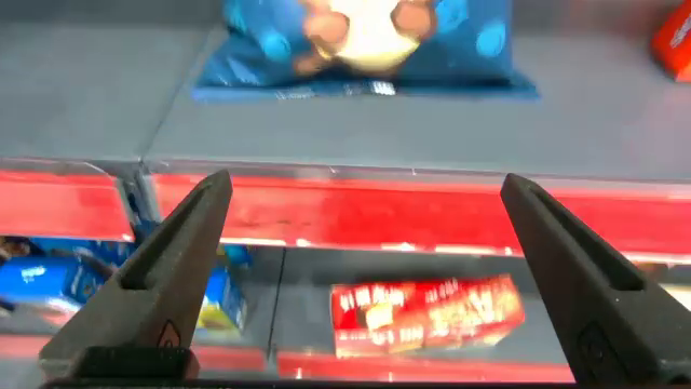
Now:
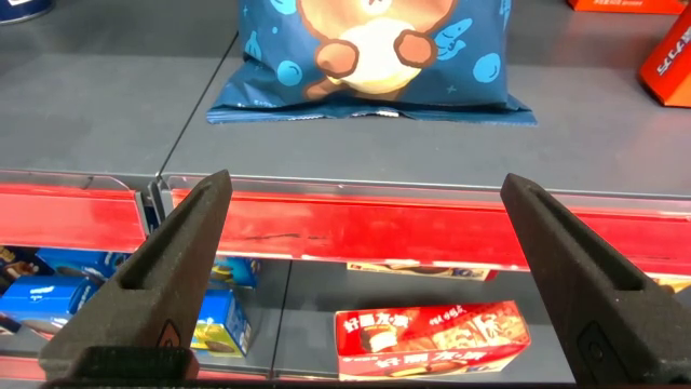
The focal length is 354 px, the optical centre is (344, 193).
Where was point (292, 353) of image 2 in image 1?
[289, 328]
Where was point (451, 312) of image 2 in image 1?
[447, 289]
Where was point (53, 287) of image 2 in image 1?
[45, 269]
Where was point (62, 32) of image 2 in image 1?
[30, 0]
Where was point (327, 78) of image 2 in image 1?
[318, 53]
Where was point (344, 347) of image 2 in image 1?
[341, 324]
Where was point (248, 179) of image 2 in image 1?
[238, 164]
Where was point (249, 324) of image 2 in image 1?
[246, 301]
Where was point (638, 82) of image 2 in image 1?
[650, 55]
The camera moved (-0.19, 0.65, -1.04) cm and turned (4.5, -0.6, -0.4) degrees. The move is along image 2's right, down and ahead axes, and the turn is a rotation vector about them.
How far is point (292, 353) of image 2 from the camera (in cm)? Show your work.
Match in image 1: (289, 328)
Lens distortion: small
Corrected for the turn = (289, 328) rotated by (-4.5, 0.6, 0.4) degrees = (290, 360)
Shift in y = 360 - 353 = 7 px, too small to triangulate
Depth by eye ≈ 49.4 cm
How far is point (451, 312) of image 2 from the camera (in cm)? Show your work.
Match in image 1: (447, 289)
Lens distortion: small
Corrected for the turn = (447, 289) rotated by (-4.5, 0.6, 0.4) degrees = (453, 321)
Shift in y = 321 - 312 = 9 px, too small to triangulate
Depth by eye ≈ 46.8 cm
